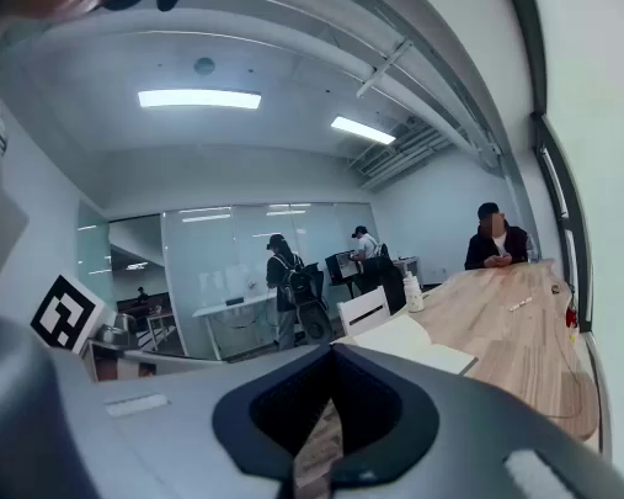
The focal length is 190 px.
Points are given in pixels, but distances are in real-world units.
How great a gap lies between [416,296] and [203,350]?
2927 millimetres

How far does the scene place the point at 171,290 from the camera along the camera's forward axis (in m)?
2.369

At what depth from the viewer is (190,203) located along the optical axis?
267.1 centimetres

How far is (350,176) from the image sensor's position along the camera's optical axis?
426.9 centimetres

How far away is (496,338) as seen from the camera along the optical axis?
1.078ft

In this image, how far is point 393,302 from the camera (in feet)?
4.575

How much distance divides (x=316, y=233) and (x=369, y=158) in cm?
207.7

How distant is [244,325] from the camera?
2.591 metres

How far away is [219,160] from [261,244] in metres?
1.666

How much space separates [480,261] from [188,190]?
382.9 cm

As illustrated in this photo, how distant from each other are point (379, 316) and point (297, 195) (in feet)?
9.879

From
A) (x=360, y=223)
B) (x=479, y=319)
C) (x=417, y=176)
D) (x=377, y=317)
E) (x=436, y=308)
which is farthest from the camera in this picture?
(x=360, y=223)

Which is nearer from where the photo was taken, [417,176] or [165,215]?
[165,215]

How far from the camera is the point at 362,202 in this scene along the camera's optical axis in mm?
4359

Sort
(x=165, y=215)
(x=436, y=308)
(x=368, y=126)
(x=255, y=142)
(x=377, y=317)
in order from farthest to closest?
1. (x=255, y=142)
2. (x=165, y=215)
3. (x=368, y=126)
4. (x=377, y=317)
5. (x=436, y=308)

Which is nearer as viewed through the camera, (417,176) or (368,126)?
(368,126)

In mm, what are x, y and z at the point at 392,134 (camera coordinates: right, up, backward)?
(1217, 1819, -2478)

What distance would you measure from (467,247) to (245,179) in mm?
4141

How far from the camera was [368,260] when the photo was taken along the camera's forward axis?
5.314ft

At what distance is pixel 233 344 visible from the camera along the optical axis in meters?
2.460

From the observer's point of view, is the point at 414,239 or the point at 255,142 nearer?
the point at 255,142

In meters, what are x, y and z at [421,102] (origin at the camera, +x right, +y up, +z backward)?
(0.742, 1.049, -0.970)

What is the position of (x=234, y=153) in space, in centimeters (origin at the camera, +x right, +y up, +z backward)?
(-143.7, 174.0, -308.7)
